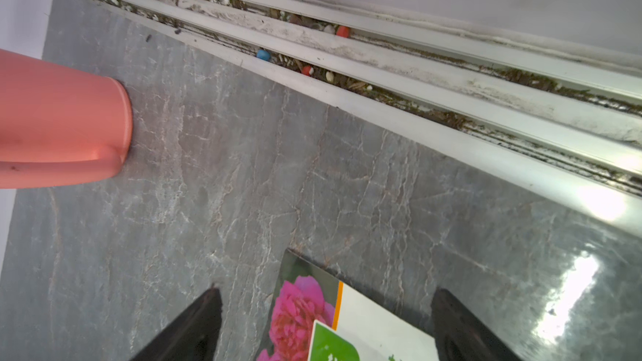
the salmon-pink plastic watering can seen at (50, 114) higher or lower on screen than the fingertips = higher
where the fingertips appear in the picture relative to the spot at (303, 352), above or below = above
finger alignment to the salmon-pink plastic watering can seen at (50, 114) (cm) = left by 20.3, then up by 3.9
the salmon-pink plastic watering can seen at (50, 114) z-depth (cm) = 18.1
